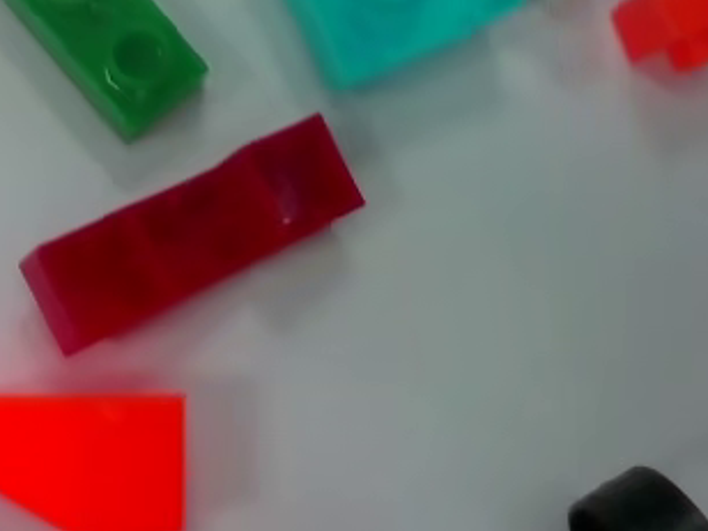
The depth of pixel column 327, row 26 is two hundred five millimetres.
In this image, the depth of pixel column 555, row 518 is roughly two hundred seventeen millimetres.
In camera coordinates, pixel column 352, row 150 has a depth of two hundred fifteen millimetres.
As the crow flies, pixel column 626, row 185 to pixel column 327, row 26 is fifty-six millimetres.
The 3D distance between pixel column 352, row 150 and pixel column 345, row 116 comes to six millimetres.
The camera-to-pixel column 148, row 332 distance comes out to two hundred four millimetres.
